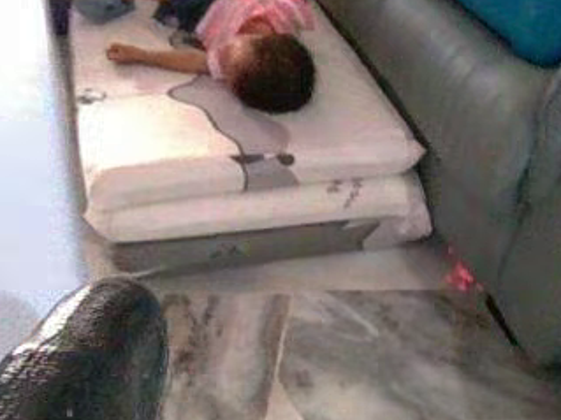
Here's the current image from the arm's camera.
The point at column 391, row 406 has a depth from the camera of 977 mm.
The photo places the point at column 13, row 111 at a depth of 289 mm.
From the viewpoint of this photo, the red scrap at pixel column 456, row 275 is 1178 mm away.
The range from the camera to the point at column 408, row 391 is 999 mm.
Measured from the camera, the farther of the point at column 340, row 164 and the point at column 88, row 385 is the point at column 340, row 164.
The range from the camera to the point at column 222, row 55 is 1255 mm.
